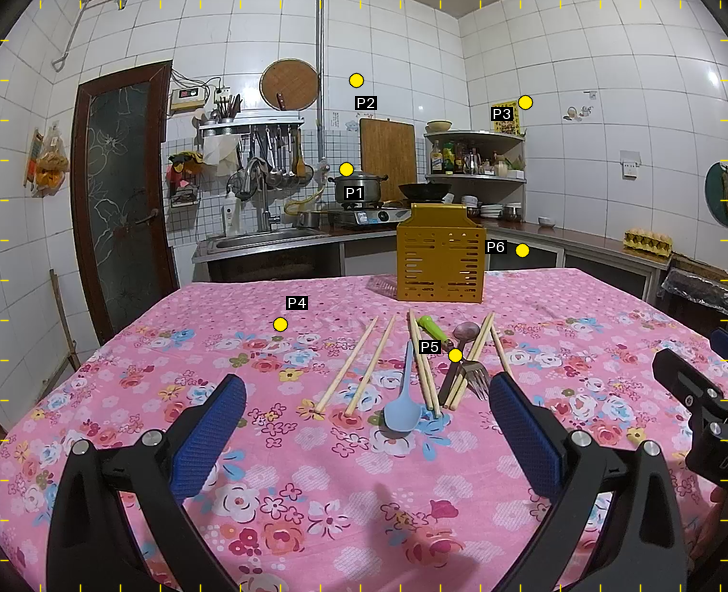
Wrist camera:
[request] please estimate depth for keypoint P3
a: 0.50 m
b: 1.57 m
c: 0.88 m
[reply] b
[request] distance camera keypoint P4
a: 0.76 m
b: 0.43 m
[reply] b
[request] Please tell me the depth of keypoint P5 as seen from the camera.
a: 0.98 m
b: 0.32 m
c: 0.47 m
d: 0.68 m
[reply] b
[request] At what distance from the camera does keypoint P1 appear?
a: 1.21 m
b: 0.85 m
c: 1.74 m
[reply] c
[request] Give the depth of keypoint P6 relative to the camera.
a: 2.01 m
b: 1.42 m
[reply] b
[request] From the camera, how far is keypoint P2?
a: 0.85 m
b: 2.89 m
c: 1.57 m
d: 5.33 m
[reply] c
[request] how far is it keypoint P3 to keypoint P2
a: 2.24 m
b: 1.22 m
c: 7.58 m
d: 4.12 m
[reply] b
